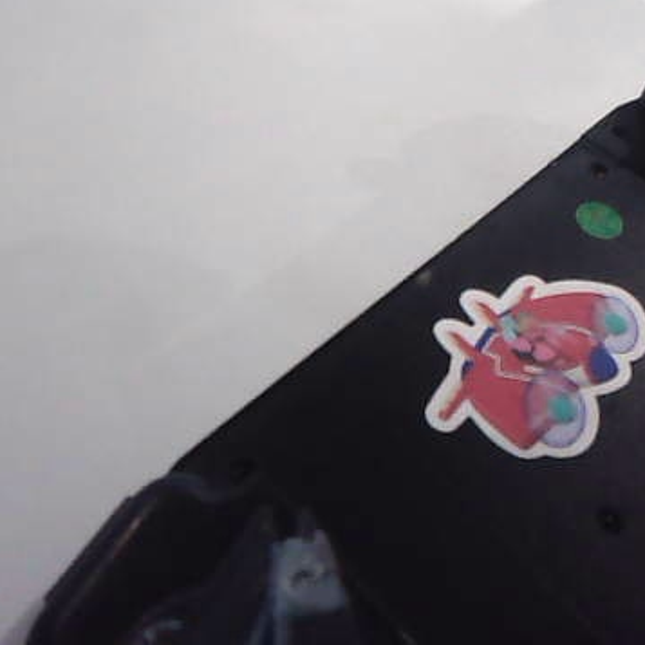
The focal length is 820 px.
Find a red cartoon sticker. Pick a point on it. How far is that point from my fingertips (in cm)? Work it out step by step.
Where the fingertips would meet: at (280, 542), depth ≈ 9.5 cm
Red cartoon sticker: at (544, 347), depth ≈ 15.1 cm
Forward = object depth - fingertip depth = 15.1 - 9.5 = 5.6 cm
Right of the fingertips ≈ 4.3 cm
Down from the fingertips ≈ -1.3 cm
Straight-line distance = √(forward² + right² + down²) = √(5.6² + 4.3² + (-1.3)²) = 7.2 cm
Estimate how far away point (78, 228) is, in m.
0.170
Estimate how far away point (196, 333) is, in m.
0.165
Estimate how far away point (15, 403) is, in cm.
14.8
